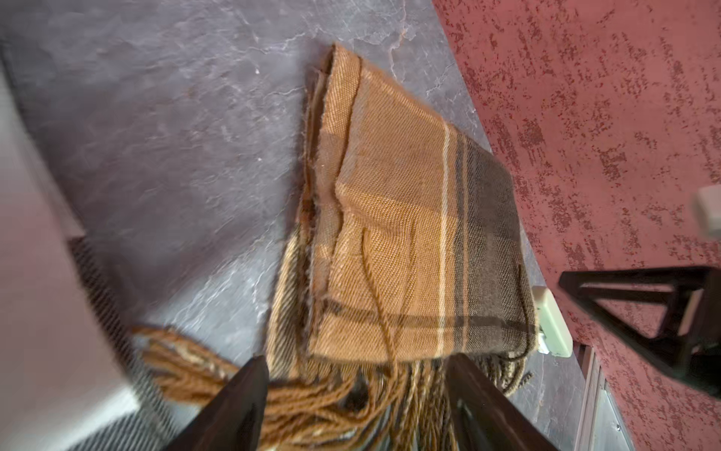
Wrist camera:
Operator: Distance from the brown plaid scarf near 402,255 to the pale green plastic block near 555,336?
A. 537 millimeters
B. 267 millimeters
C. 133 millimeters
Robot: B. 267 millimeters
